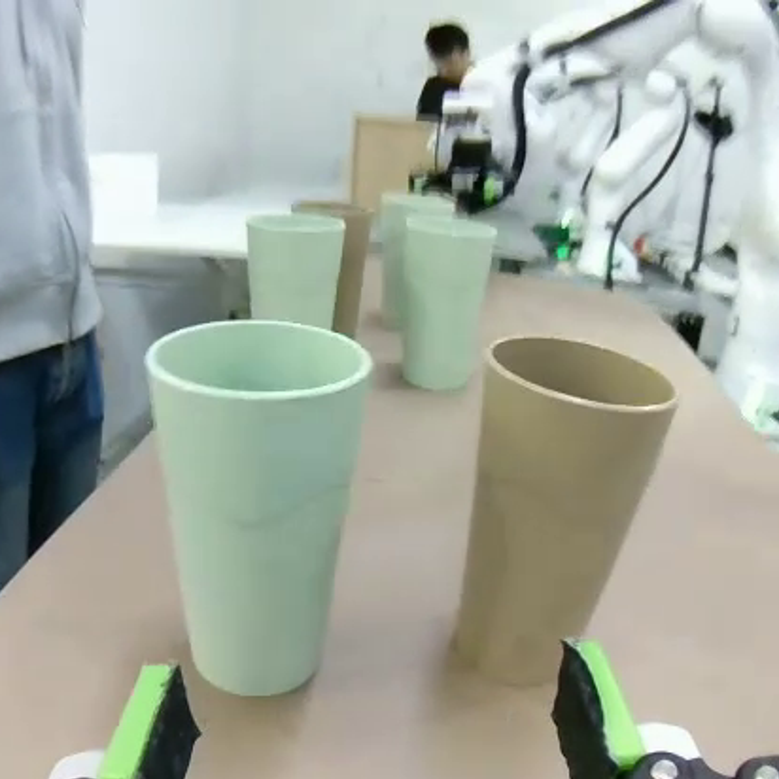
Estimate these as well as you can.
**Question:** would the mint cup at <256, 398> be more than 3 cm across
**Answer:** yep

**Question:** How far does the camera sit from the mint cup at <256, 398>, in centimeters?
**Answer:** 23.3 cm

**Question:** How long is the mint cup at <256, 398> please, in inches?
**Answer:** 6.8 in

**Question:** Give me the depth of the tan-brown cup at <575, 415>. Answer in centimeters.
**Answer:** 24.8 cm

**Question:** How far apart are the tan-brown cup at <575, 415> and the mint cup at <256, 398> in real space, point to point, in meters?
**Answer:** 0.121 m

